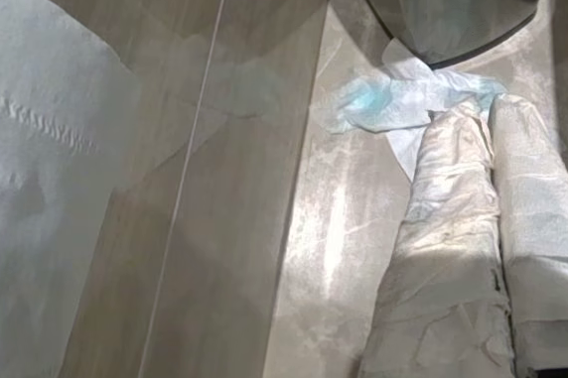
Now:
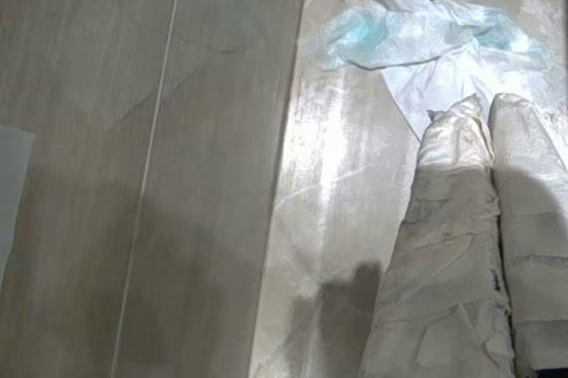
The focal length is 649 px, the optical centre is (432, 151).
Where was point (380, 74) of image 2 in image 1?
[385, 137]
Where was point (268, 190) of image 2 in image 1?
[279, 245]
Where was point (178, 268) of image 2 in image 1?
[199, 298]
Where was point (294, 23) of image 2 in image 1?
[306, 91]
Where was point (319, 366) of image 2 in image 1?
out of view
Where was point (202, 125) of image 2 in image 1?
[225, 169]
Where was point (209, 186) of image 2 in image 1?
[228, 226]
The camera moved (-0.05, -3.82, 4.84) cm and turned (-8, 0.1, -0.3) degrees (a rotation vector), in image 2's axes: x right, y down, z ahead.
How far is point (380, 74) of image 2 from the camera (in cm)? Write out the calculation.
In image 1: (385, 137)
Lens distortion: small
Corrected for the turn = (385, 137) rotated by (8, -0.1, 0.3) degrees = (384, 45)
Disparity in y = 45 - 74 = -29 px
Pixels from centre = 45 - 151 = -106 px
Depth = (focal length * move down - pixels from centre * move ahead) / disparity = (649 * (-3.82) - (-106) * 4.84) / (-29) = (-2479.18 - (-513.04)) / (-29) = -1966.14 / (-29) = 67.8 cm
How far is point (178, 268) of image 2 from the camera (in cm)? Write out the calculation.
In image 1: (199, 298)
Lens distortion: small
Corrected for the turn = (199, 298) rotated by (8, -0.1, 0.3) degrees = (202, 204)
Disparity in y = 204 - 268 = -64 px
Pixels from centre = 204 - 151 = 53 px
Depth = (focal length * move down - pixels from centre * move ahead) / disparity = (649 * (-3.82) - 53 * 4.84) / (-64) = (-2479.18 - 256.52) / (-64) = -2735.7 / (-64) = 42.7 cm
